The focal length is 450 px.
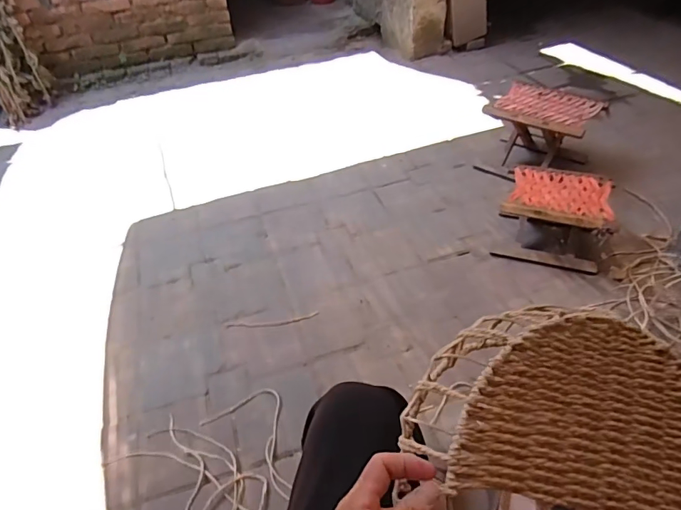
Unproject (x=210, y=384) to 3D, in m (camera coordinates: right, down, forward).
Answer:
(-0.315, 0.314, 1.065)

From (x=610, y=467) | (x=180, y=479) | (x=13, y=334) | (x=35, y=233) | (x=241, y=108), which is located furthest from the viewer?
(x=241, y=108)

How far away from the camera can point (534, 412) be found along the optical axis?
35.5cm

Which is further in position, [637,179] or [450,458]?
[637,179]

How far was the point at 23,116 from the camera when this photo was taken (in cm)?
230.5

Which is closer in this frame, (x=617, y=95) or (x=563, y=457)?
(x=563, y=457)

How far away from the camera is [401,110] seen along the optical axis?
223.8cm

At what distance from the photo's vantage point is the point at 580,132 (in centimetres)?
145.2

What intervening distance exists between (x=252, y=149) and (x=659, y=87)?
6.641 ft

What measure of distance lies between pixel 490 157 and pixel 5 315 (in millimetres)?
1792

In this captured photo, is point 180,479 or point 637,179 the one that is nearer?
point 180,479

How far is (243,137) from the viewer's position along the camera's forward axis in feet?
6.83

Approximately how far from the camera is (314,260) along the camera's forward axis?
1.39 m

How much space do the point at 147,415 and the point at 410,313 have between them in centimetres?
70.4

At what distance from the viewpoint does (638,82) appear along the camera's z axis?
2.36 m

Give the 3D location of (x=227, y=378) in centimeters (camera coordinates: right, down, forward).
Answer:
(-27.5, 30.1, 107.6)

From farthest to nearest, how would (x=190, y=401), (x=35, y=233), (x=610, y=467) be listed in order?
(x=35, y=233)
(x=190, y=401)
(x=610, y=467)

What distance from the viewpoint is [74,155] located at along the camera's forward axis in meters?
2.00

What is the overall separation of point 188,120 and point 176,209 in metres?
0.77

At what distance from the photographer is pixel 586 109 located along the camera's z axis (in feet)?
5.13

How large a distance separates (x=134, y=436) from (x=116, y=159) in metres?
1.38

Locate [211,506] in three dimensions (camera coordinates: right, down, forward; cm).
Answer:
(-25.1, 48.8, 85.1)

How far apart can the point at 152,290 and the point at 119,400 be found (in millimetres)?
354
